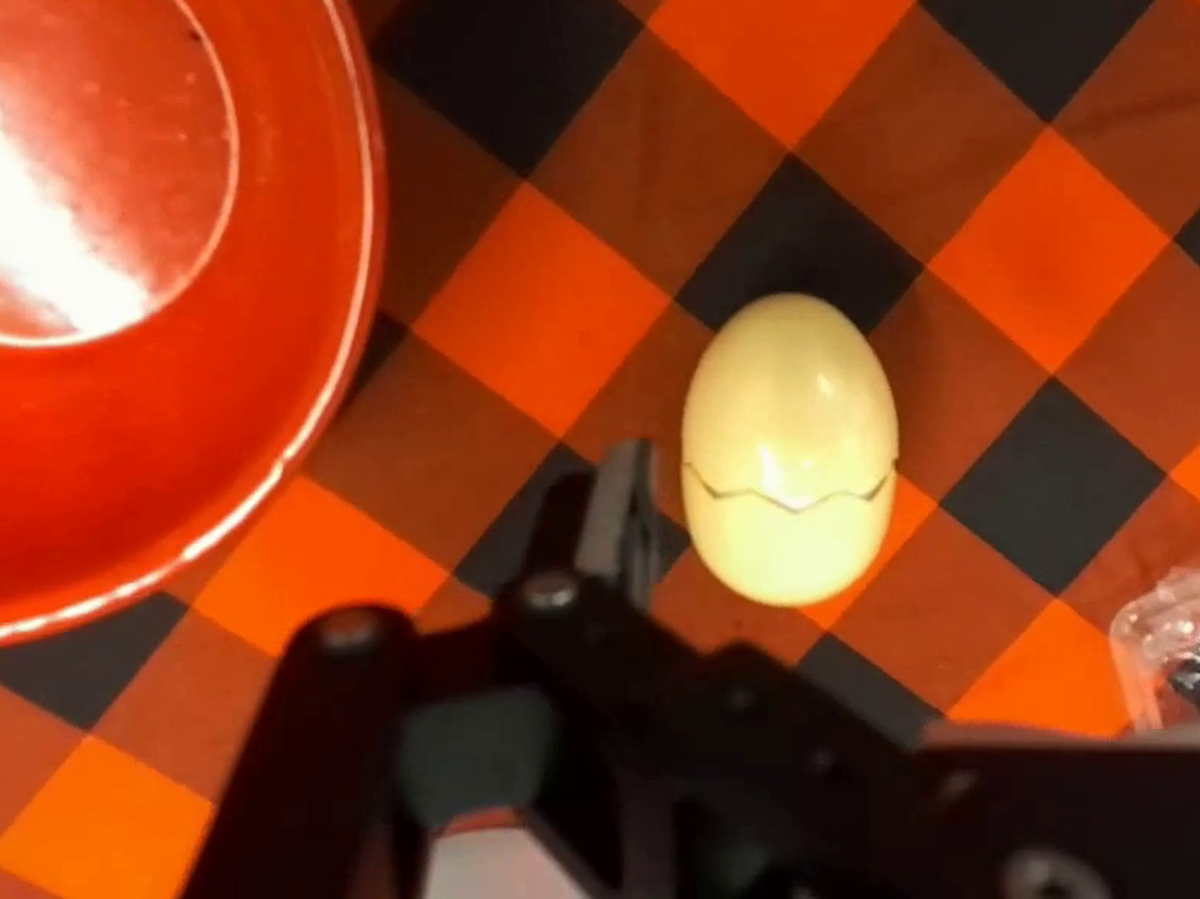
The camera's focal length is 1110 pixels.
**Can you tell whether the egg at 789,453 is broader than 0.09 m? (Y/N)**
N

**What's the end-to-end length of the egg at 789,453 in m? Just the number.**
0.060

**what's the real distance the egg at 789,453 to the red bowl at 303,186
[m] Just the number.**
0.100

